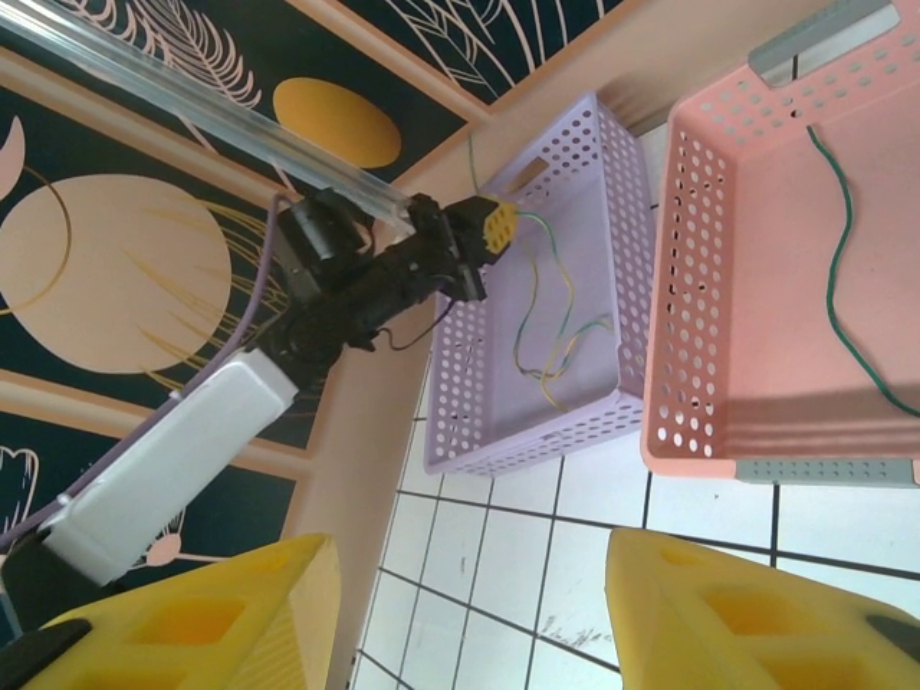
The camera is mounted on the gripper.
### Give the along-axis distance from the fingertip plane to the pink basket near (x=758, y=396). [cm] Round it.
27 centimetres

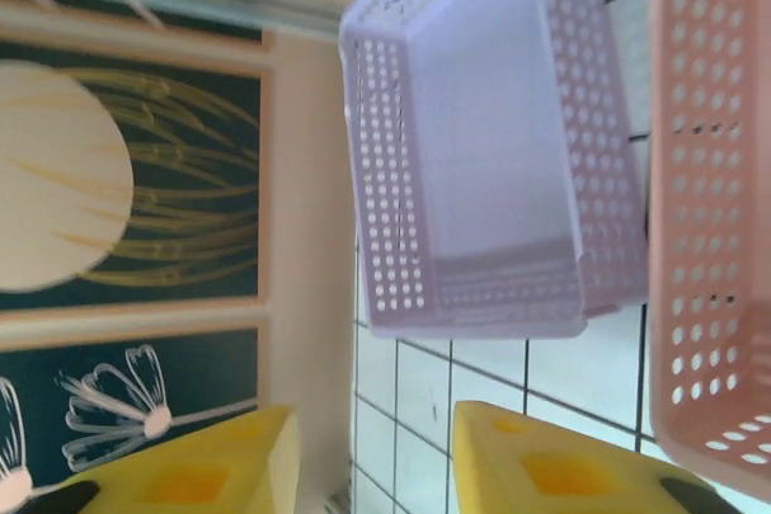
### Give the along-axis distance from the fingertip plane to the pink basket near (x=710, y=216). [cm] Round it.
17 centimetres

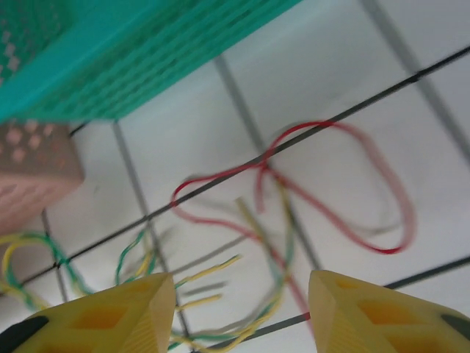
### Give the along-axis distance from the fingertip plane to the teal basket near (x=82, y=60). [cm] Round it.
5 centimetres

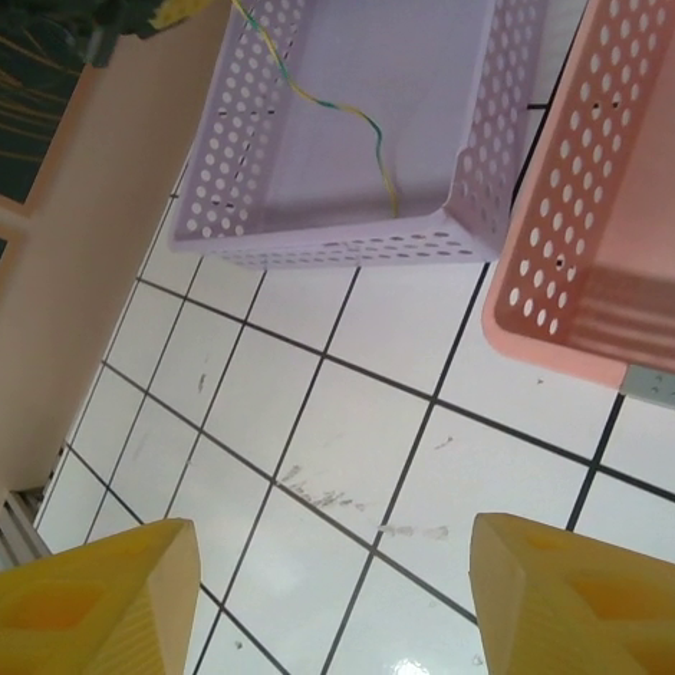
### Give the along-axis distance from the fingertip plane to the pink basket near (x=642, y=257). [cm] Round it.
21 centimetres

